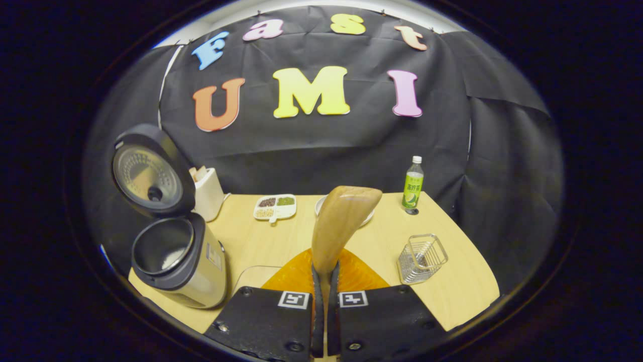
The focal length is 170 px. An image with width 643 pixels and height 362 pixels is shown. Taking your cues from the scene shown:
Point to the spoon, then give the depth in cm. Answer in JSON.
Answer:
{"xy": [341, 221], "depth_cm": 8.8}

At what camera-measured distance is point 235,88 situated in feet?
1.83

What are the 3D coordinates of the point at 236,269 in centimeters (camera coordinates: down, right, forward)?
(24.5, -21.8, 31.0)

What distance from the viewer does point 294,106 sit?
643mm

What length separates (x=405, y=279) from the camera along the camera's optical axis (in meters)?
0.25

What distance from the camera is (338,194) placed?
88 mm

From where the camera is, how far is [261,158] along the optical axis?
2.346 ft

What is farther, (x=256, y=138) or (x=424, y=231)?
(x=256, y=138)

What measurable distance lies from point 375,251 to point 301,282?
0.35 m

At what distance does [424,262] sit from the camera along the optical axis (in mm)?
284

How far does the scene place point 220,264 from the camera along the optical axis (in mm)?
250

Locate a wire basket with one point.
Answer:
(422, 257)

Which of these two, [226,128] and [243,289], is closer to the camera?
[243,289]

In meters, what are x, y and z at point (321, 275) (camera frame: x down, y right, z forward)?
(0.072, -0.001, 0.096)

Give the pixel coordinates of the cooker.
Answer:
(176, 256)

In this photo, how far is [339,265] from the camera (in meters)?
0.10

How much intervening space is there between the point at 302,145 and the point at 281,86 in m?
0.35

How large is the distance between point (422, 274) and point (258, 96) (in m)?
0.92

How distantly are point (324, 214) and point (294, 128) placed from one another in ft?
2.22

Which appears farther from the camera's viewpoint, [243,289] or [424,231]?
[424,231]

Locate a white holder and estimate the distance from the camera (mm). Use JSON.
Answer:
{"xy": [206, 193], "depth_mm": 455}
